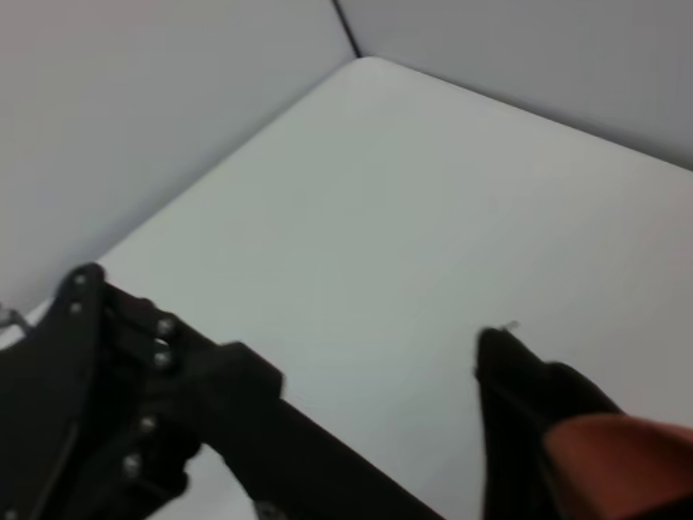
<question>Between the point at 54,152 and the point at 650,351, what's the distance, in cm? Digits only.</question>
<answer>45.8</answer>
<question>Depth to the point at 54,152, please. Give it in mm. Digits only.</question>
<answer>659</answer>
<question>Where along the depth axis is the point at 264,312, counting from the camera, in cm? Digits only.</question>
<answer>57.0</answer>
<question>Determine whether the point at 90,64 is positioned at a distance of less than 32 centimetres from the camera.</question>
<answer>No.</answer>
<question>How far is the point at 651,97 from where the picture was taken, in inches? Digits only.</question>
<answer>19.8</answer>
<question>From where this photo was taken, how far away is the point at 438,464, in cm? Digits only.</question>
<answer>43.6</answer>
